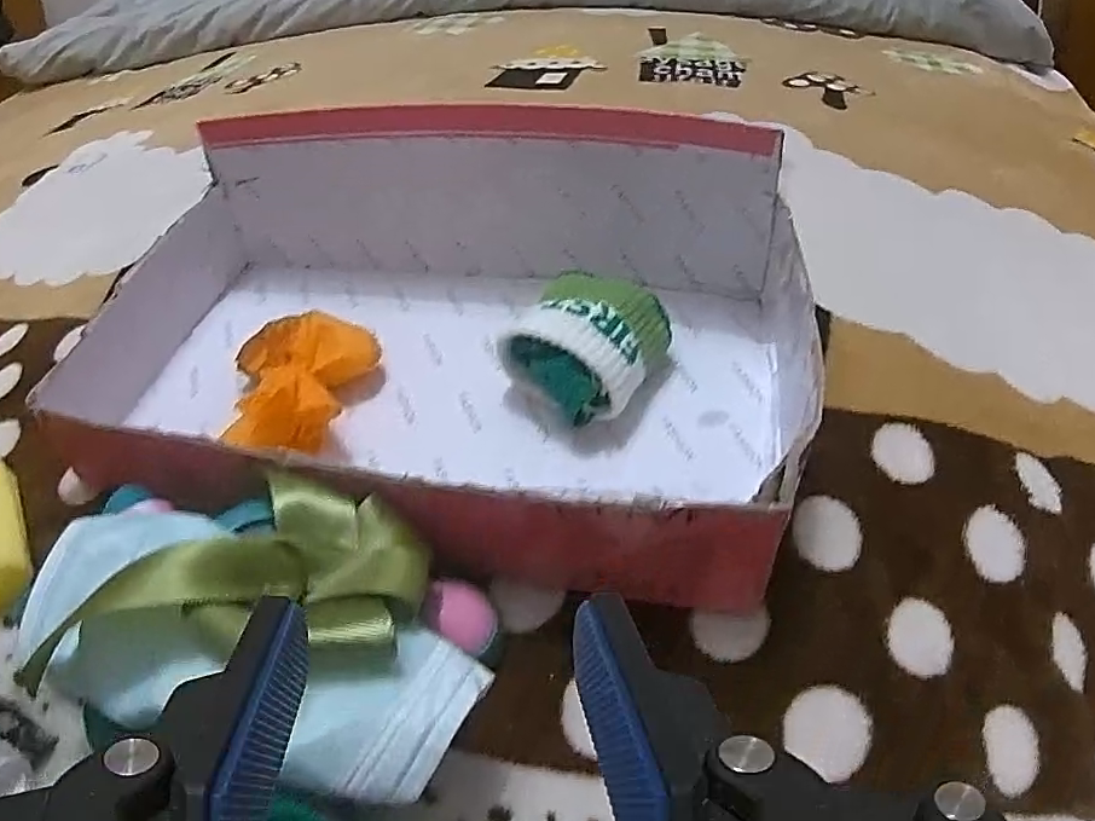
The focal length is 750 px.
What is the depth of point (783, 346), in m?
0.266
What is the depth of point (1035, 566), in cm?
20.0
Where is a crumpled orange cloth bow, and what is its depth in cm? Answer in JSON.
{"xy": [306, 366], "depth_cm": 29.5}
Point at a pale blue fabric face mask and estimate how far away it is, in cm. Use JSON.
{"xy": [378, 729], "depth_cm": 15.8}
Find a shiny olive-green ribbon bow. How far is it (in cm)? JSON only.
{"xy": [324, 554], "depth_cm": 19.5}
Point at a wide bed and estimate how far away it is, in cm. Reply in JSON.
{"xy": [989, 336], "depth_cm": 29.0}
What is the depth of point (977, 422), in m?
0.250
